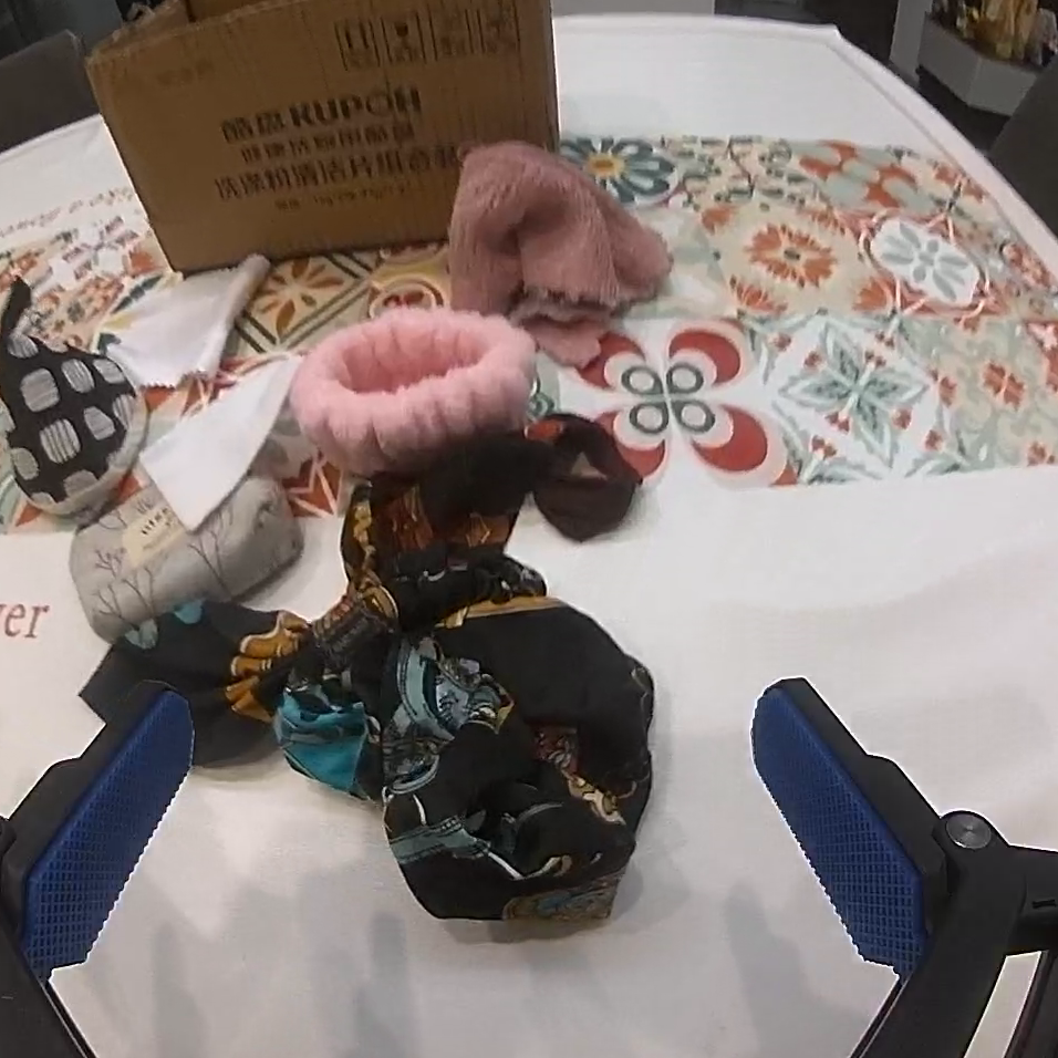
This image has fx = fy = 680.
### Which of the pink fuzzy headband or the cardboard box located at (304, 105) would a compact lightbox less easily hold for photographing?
The cardboard box

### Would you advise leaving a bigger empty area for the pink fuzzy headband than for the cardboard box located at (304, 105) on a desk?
No

